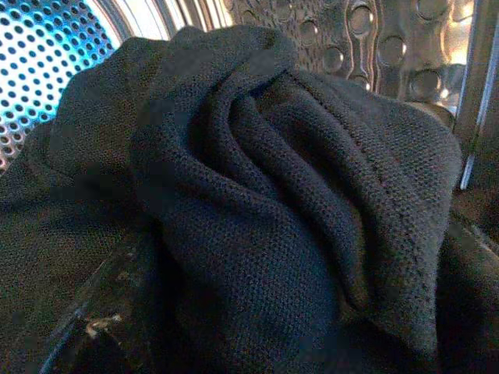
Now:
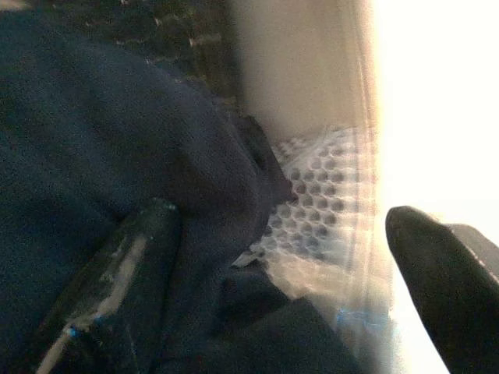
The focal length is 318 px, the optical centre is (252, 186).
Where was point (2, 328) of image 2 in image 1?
on the gripper
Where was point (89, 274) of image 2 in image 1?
on the gripper
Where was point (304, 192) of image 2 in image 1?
out of view
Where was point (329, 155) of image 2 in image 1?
out of view
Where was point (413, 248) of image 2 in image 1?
on the gripper
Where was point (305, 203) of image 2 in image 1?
out of view
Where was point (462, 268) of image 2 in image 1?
on the gripper
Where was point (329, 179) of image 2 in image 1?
out of view
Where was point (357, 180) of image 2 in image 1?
out of view
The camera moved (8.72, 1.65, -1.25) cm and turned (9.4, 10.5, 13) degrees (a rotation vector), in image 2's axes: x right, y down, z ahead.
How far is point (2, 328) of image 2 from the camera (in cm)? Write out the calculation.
Same point in image 1: it moves with the camera, so can't triangulate
Estimated depth ≈ 5.9 cm
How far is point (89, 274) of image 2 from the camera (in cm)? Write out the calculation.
Same point in image 1: it moves with the camera, so can't triangulate
Estimated depth ≈ 6.4 cm
